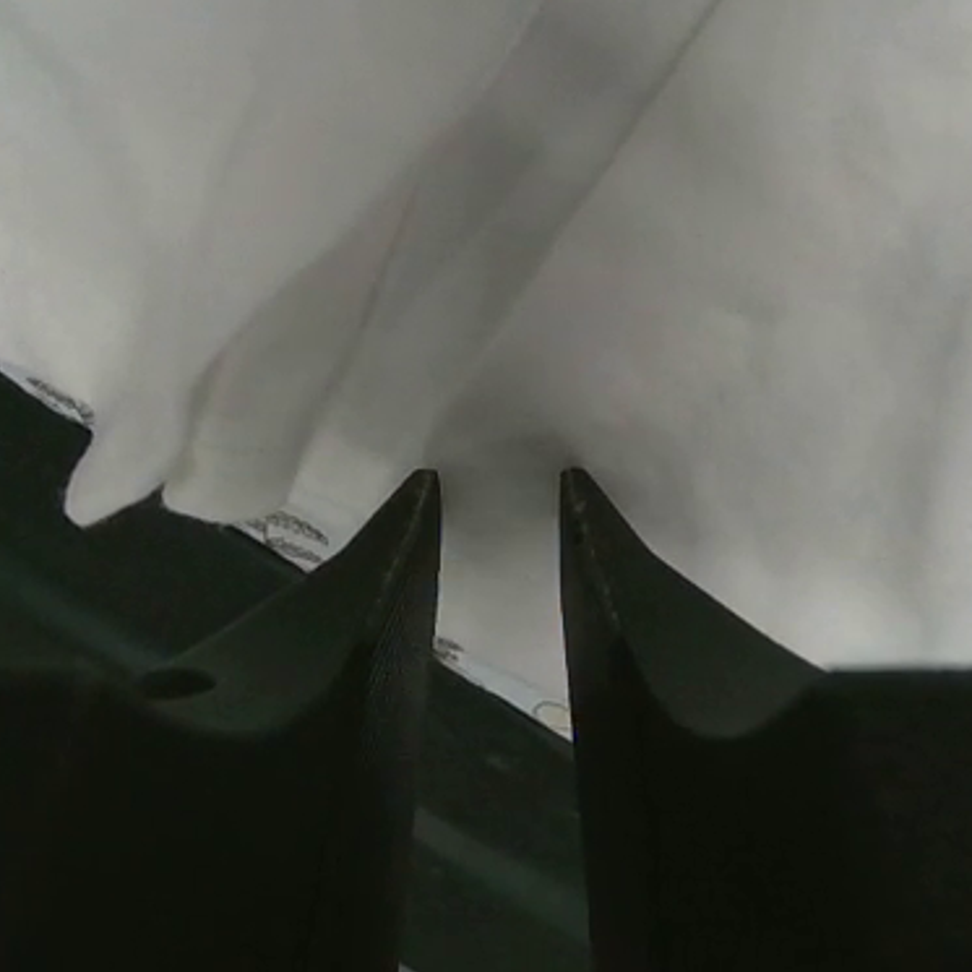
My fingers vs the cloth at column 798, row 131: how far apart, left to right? Close to 3 cm to the right.
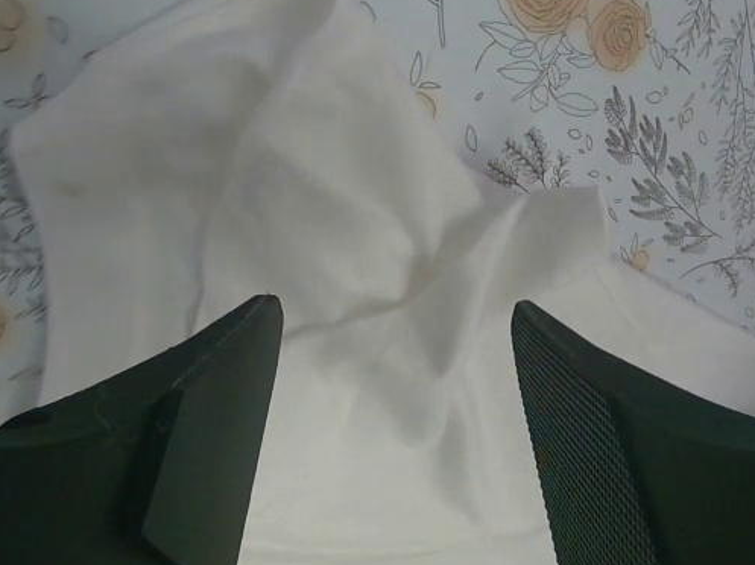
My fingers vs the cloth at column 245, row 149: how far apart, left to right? Close to 4 cm to the left.
